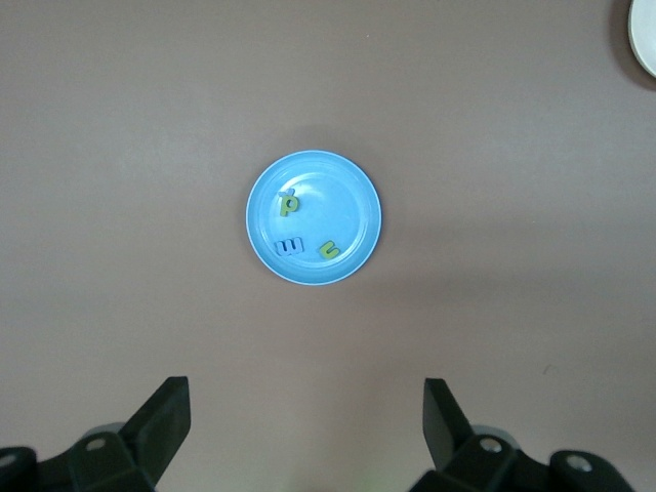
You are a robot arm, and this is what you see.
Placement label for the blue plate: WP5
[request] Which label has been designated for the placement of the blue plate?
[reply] The designated placement label for the blue plate is WP5.
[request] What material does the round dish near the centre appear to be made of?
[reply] Smooth, glossy plastic
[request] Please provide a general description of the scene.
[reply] A round blue plate holding several small letter-shaped pieces is seen from above. Two black gripper fingers enter from the lower corners, and part of a white rounded object is visible at the upper right.
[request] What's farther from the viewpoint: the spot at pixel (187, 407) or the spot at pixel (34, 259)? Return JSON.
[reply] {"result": "spot at pixel (34, 259)"}
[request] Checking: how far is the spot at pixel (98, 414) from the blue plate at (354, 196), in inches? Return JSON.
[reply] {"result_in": 21.9}
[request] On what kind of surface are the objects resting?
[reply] The objects are resting on a plain, smooth, greyish-beige surface.
